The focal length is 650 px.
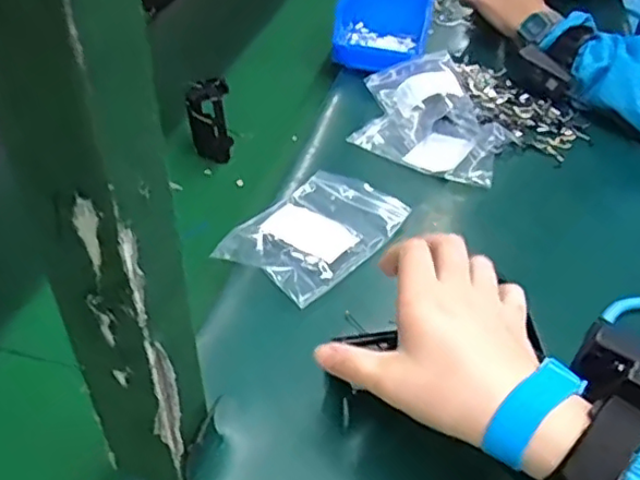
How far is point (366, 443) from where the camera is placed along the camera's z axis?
40.3 centimetres

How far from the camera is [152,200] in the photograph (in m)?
0.25

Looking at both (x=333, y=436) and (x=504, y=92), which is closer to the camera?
(x=333, y=436)

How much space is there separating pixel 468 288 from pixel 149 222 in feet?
0.68

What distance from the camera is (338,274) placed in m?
0.49

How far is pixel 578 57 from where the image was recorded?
76.2cm

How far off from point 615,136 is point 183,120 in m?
0.46

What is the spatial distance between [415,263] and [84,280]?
19.9 centimetres

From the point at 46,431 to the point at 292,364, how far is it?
0.550ft

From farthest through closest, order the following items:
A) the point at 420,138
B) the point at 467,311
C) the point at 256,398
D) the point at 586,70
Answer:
the point at 586,70 → the point at 420,138 → the point at 256,398 → the point at 467,311

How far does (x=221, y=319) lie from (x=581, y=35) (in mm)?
578

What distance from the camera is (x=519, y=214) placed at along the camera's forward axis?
24.10 inches

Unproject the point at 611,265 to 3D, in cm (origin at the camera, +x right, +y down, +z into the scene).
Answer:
(25.6, 2.3, 57.5)

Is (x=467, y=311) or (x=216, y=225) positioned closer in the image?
(x=467, y=311)

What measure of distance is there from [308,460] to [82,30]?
0.28 m

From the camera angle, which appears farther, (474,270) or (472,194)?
(472,194)

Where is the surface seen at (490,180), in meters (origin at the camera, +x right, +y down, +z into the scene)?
(0.159, -0.056, 0.611)

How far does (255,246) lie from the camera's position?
50.8 cm

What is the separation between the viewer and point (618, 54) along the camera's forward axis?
73.0 centimetres

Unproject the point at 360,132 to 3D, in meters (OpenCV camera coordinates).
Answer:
(0.042, -0.112, 0.681)

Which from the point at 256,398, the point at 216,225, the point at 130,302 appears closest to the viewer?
the point at 130,302

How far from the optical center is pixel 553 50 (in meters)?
0.78

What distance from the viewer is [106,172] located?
21.8cm
